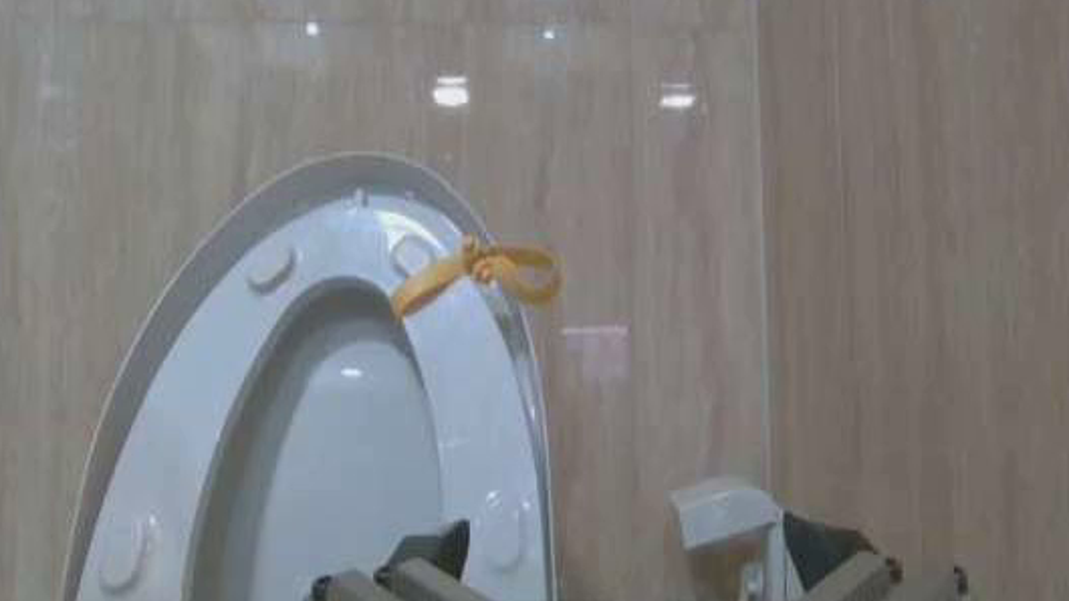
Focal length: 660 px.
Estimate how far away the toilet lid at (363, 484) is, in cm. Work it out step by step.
Actual size ~ 38.8 cm
Opposite edges: (85, 484), (545, 484)
Size in the image = 545 - 85 = 460 px
Distance = focal length * actual size / size in the image = 660 * 38.8 / 460 = 55.7 cm
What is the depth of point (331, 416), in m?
0.589
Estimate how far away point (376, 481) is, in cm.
58.0
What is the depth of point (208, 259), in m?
0.598
